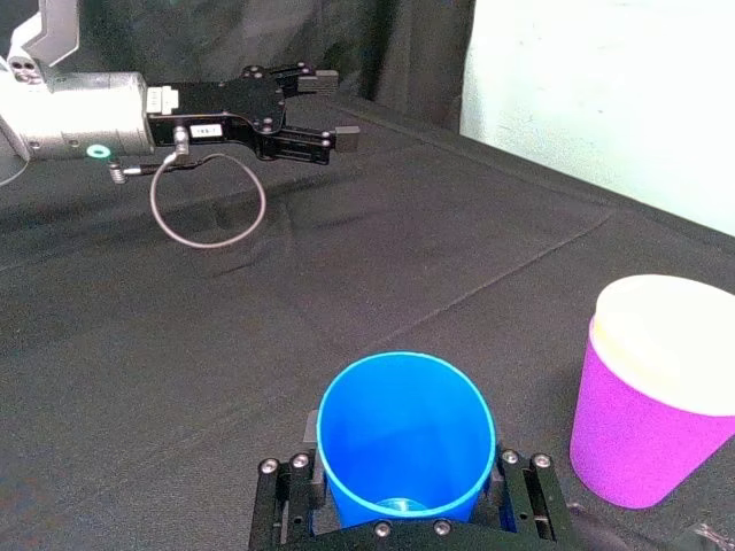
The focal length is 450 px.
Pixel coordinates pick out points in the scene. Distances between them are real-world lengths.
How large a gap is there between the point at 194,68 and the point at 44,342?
539 mm

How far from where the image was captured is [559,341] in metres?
0.294

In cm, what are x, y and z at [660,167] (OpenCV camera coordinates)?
(42.3, -17.0, 65.6)

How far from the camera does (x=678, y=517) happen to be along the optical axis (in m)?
0.201

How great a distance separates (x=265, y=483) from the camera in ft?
0.482

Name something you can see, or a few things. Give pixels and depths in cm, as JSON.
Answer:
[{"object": "blue cup", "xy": [404, 436], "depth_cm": 18.5}, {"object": "yellow-green cup", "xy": [672, 346], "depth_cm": 16.0}, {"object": "purple cup", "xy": [637, 441], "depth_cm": 17.2}]

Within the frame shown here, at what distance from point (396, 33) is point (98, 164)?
54.8 cm

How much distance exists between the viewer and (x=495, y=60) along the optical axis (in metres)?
0.837

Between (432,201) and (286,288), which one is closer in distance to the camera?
(286,288)

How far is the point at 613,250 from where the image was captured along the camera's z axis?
0.375 metres

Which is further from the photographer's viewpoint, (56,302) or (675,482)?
(56,302)

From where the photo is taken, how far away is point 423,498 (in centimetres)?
19.5

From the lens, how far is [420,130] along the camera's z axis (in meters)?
0.634

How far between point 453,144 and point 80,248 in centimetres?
43.5

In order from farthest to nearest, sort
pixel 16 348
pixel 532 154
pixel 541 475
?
pixel 532 154 → pixel 16 348 → pixel 541 475

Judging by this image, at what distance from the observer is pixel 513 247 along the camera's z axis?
386 millimetres

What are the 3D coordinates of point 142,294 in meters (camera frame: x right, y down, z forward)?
(-0.179, 0.009, 0.352)

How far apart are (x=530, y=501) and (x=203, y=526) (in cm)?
14.9
